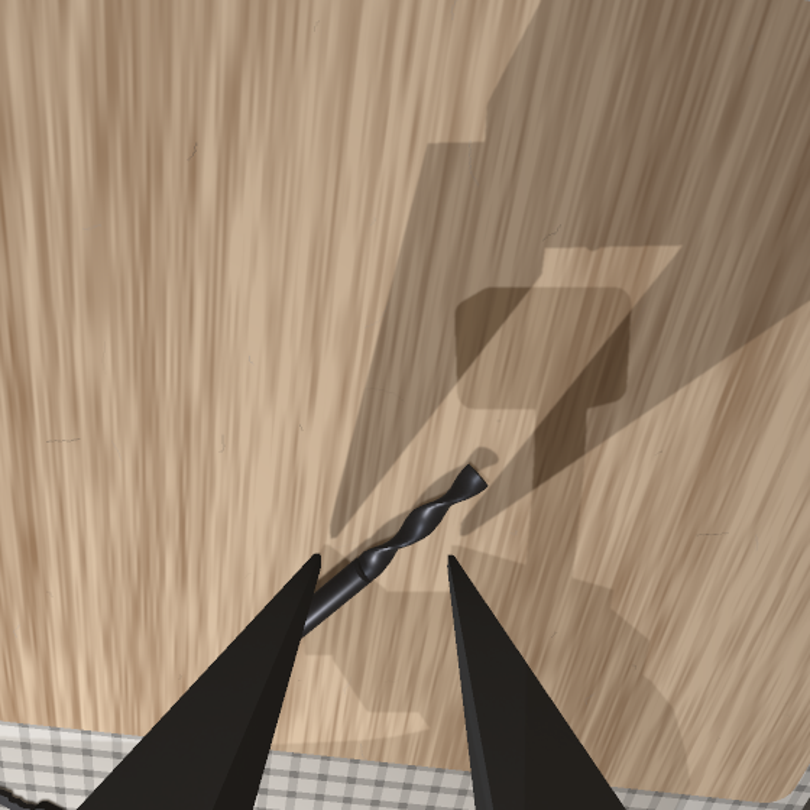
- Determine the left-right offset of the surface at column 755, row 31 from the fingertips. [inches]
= 4.7 to the right
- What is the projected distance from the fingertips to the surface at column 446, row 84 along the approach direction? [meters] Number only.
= 0.013
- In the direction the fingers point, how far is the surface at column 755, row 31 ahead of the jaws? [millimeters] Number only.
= 15
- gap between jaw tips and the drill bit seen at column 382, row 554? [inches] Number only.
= 0.1
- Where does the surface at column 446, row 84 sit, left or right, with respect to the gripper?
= right
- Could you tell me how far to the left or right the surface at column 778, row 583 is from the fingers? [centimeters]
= 18.0 to the right
